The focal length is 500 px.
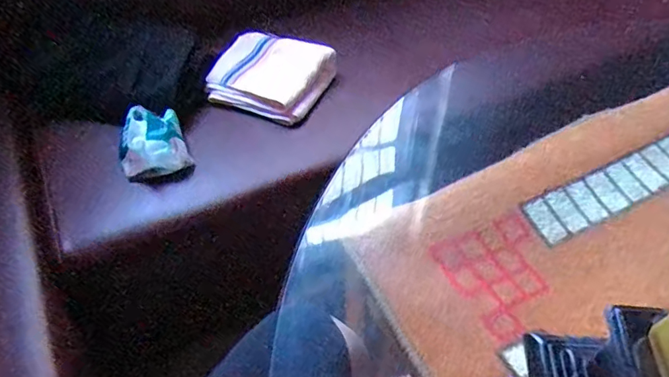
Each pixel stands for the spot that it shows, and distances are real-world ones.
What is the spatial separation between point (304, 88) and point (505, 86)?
42.6 centimetres

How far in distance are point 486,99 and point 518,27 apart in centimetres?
14.7

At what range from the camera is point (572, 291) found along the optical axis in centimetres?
41.3

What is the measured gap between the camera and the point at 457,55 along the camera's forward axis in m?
0.97

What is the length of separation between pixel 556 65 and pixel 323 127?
1.636 ft

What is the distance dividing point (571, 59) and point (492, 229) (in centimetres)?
69.1

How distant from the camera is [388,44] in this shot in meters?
1.00

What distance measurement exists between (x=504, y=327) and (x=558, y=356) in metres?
0.05

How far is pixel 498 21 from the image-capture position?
95.0cm

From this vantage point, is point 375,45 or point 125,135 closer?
point 125,135

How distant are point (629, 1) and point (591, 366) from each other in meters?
0.86

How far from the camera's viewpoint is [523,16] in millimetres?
952

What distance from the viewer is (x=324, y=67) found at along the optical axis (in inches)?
34.53

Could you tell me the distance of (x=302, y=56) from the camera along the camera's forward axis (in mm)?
885

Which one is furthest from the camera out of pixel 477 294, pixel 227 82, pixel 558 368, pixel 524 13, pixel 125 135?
pixel 524 13

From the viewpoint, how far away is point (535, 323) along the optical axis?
39.0cm

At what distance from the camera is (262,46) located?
0.90 m

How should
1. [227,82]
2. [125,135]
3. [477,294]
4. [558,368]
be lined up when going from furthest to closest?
1. [227,82]
2. [125,135]
3. [477,294]
4. [558,368]

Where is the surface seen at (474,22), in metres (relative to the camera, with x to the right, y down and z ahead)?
(0.268, -0.317, 0.952)

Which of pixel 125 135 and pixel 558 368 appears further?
pixel 125 135

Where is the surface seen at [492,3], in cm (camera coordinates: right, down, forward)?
(29.7, -34.6, 93.6)

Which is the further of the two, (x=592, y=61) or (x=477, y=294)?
(x=592, y=61)

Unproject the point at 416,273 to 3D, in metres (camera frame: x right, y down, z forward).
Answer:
(0.068, 0.071, 0.415)
